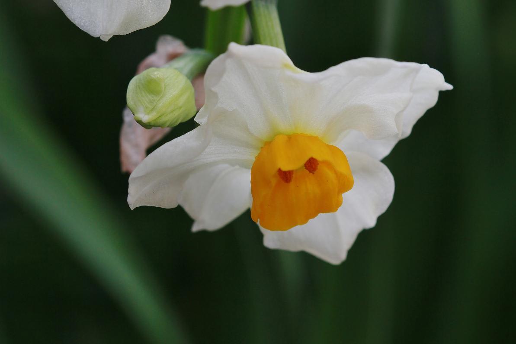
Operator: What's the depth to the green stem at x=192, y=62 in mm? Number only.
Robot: 102
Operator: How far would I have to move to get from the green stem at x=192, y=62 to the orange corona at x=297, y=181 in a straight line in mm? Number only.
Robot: 20
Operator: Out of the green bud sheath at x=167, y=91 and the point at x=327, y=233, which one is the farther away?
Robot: point at x=327, y=233
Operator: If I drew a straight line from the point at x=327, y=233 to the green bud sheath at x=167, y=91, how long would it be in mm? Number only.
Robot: 34
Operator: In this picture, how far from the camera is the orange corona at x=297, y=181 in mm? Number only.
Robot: 101
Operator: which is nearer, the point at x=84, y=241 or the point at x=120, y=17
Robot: point at x=120, y=17
